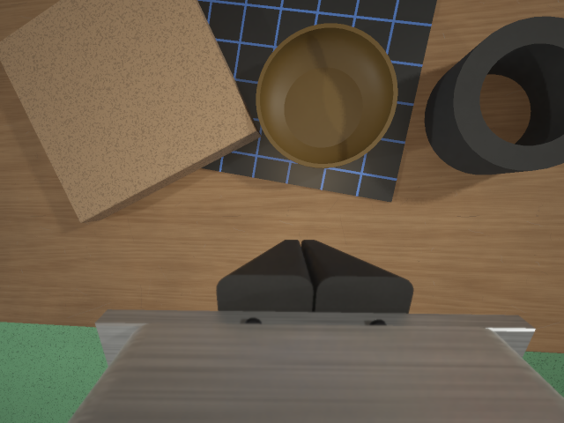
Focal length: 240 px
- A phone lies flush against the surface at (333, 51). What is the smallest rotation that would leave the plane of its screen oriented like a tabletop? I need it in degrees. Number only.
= 40
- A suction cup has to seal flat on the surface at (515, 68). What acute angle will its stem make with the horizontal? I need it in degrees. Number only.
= 0
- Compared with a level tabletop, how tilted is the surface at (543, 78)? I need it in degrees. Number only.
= 90
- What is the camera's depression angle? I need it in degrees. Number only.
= 82
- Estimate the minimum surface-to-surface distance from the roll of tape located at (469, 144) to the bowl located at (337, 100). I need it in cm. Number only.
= 3.9
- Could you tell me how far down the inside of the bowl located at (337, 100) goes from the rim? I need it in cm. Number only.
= 2.7
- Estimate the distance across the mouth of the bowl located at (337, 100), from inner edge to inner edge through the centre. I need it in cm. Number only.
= 11.7
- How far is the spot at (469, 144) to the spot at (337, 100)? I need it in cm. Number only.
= 12.0
